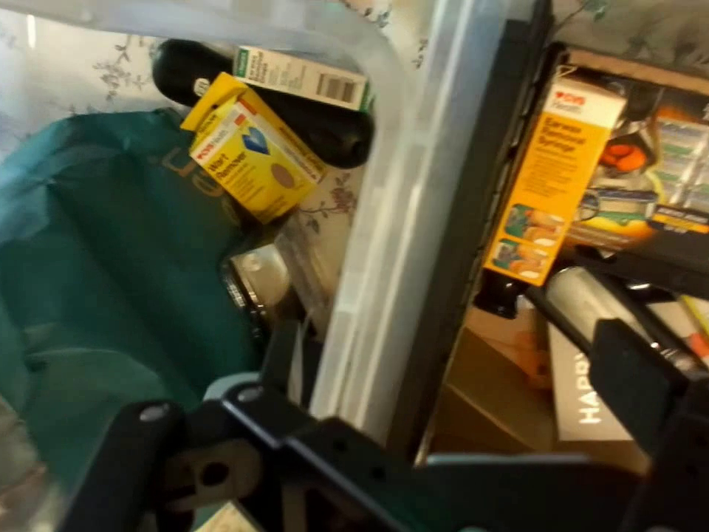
Which is closest to the camera between the spot at pixel 43,108 and the orange box near 547,185? Format: JSON
=> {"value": "orange box near 547,185"}
distance from camera to the spot at pixel 659,507? Give it in centimeters. Format: JSON
=> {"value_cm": 7.5}
What's the camera's distance to the spot at pixel 97,90? Give it in centimeters. Format: JSON
=> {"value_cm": 48.7}
How far is the spot at pixel 677,345 from where the picture was taken? Give it in centimeters. Format: JSON
=> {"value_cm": 39.9}
Which lies at a shorter distance from the camera: the teal bag near 94,258 or the spot at pixel 624,373? Format: JSON
=> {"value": "spot at pixel 624,373"}
Next: the spot at pixel 483,310 or the spot at pixel 391,104, which is closer to the camera? Format: JSON
=> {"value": "spot at pixel 391,104"}
